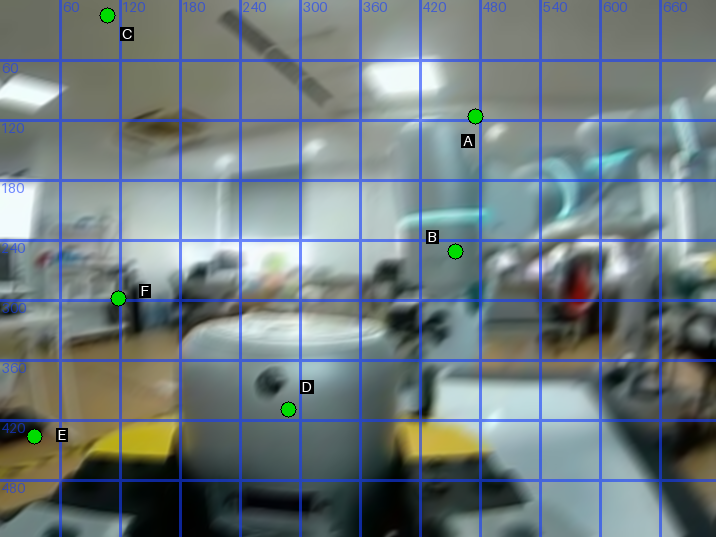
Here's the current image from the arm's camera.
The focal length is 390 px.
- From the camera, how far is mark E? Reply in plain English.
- It's 149 cm away.
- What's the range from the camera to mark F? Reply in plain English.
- Approximately 422 cm.
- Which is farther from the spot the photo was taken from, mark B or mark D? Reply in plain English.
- Mark B, I'd say.
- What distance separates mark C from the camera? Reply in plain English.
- Estimated at 174 cm.
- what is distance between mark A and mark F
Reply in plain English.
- Close to 478 cm.
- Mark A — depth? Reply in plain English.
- It's 393 cm away.
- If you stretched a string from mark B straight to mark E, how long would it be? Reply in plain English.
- About 240 cm, straight-line.
